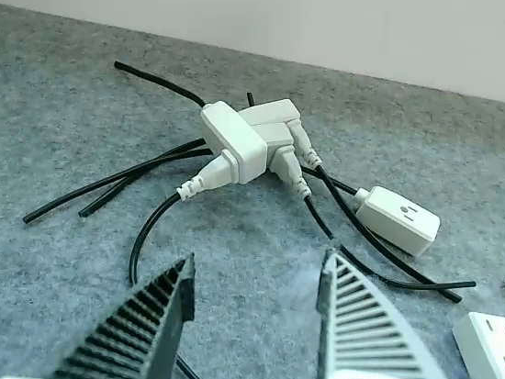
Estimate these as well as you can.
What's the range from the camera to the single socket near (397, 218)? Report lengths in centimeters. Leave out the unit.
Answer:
26.3
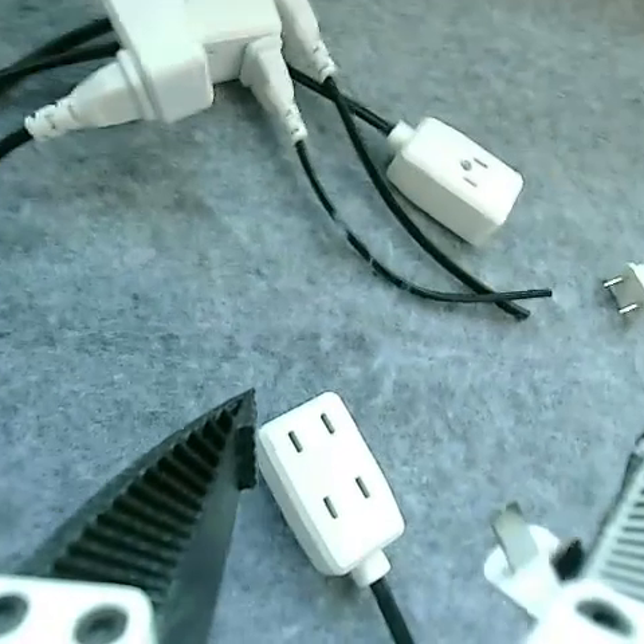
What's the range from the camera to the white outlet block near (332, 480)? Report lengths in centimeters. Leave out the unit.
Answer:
18.3
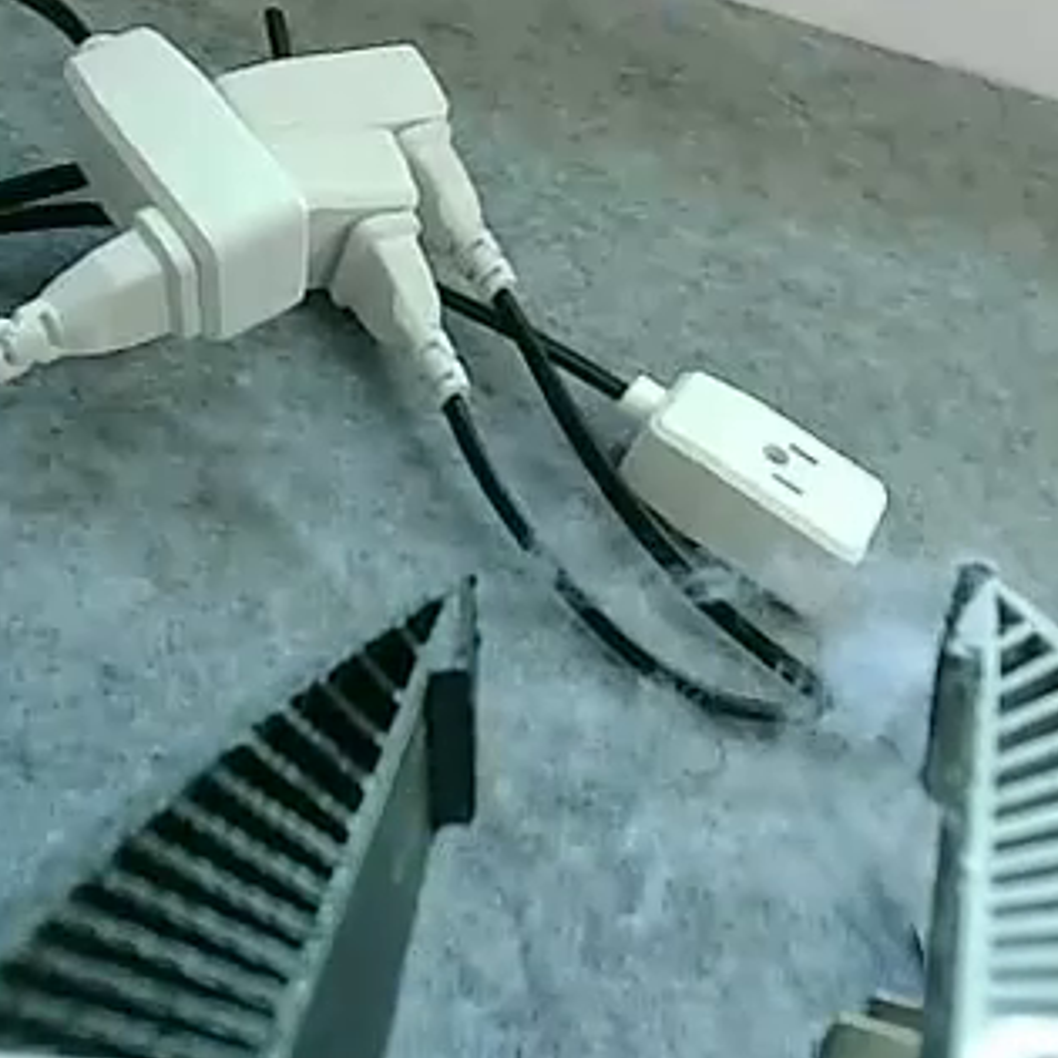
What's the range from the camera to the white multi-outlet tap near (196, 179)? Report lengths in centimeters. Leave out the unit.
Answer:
24.9
